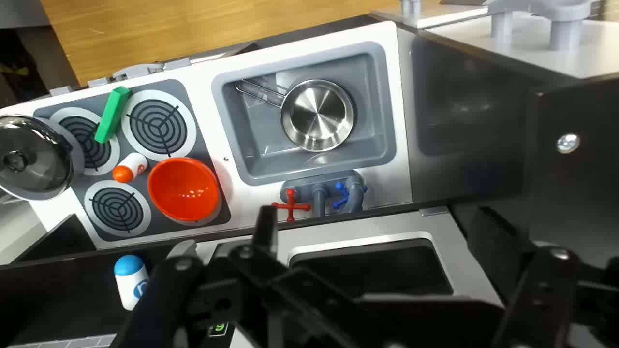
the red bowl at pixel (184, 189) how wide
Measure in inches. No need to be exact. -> 4 inches
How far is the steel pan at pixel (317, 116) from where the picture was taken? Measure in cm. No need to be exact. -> Roughly 58 centimeters.
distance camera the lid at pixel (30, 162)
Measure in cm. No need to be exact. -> Close to 50 centimeters.
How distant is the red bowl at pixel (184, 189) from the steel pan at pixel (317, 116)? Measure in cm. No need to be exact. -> 25 centimeters
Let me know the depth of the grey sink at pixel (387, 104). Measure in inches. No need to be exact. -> Depth: 20 inches.
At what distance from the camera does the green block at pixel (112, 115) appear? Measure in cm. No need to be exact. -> The camera is 52 centimeters from the green block at pixel (112, 115).
